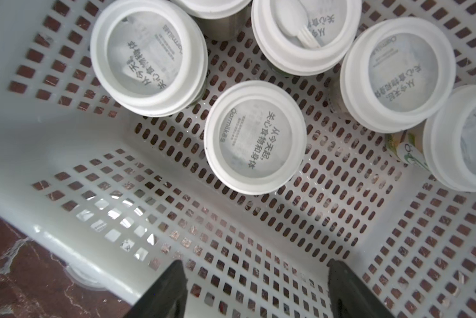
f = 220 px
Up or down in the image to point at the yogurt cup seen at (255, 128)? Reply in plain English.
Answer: Go up to aim at the yogurt cup seen at (255, 128).
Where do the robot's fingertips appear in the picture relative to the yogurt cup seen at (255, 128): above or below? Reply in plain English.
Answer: The robot's fingertips appear below the yogurt cup seen at (255, 128) in the picture.
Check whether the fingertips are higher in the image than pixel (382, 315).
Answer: Yes.
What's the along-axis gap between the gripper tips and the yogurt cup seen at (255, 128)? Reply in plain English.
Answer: I'd say 75 mm.
